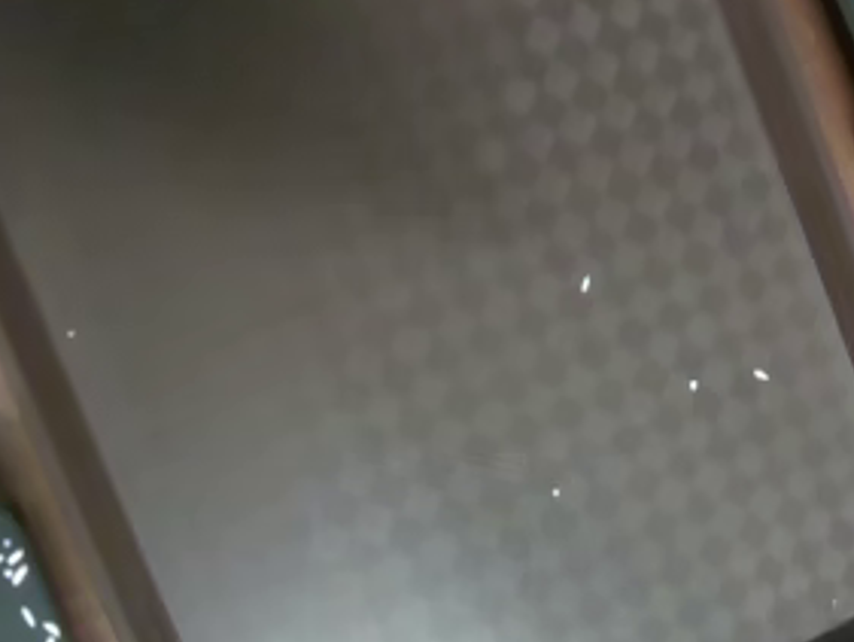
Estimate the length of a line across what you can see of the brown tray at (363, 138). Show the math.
Physical span ≈ 30.2 cm
Opposite edges: (37, 415), (802, 102)
Span in pixels = √((802 - 37)² + (415 - 102)²) = 827 px
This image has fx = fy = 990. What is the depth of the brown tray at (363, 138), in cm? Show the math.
Depth = focal length · physical span / span in pixels = 990 · 30.2 / 827 = 36.2 cm
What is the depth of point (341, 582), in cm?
33.9
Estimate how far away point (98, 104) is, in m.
0.324
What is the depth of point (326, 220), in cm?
34.3
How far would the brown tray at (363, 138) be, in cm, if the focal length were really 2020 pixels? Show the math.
Depth = focal length · physical span / span in pixels = 2020 · 30.2 / 827 = 73.8 cm
